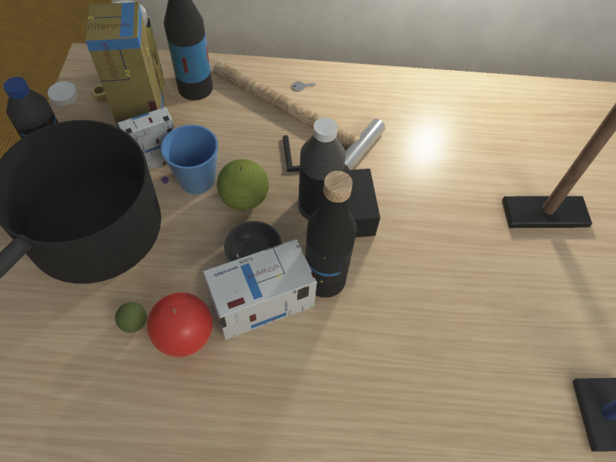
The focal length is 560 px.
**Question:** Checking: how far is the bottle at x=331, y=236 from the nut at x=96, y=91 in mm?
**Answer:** about 551 mm

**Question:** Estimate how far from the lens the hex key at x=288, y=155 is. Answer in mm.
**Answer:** about 898 mm

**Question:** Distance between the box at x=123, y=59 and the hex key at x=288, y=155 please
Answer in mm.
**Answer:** about 279 mm

